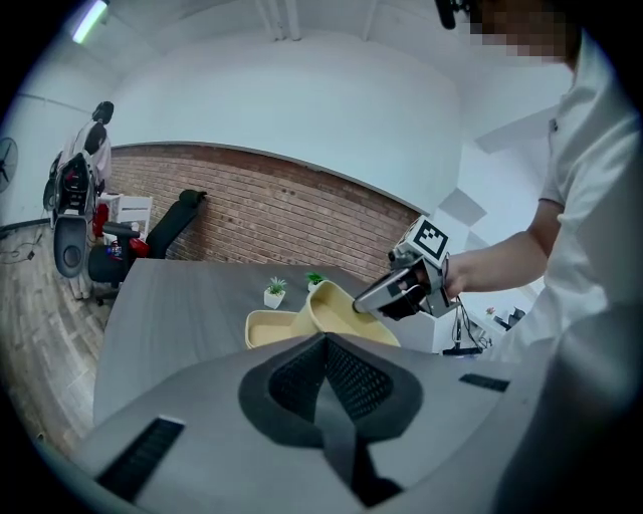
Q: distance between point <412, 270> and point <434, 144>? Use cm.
Around 141.0 cm.
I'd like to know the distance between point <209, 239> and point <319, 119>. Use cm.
About 134.8 cm.
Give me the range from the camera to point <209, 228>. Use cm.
Around 116.2 cm.
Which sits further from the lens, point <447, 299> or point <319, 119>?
It's point <319, 119>.
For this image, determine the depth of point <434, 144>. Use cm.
88.4 cm, roughly.
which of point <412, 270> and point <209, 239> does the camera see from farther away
Point <209, 239> lies farther out.
